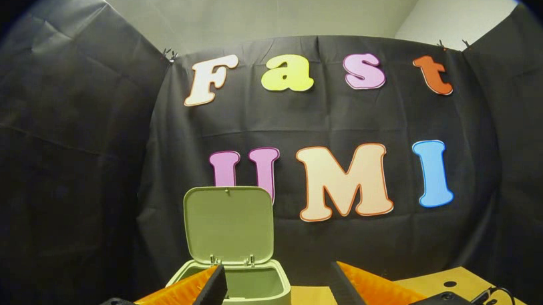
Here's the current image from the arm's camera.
shallower of point (244, 194) and point (273, 155): point (244, 194)
camera depth of point (228, 122) (m): 0.874
point (460, 171) → point (244, 194) length (m): 0.826
camera depth of point (318, 84) (m): 0.839
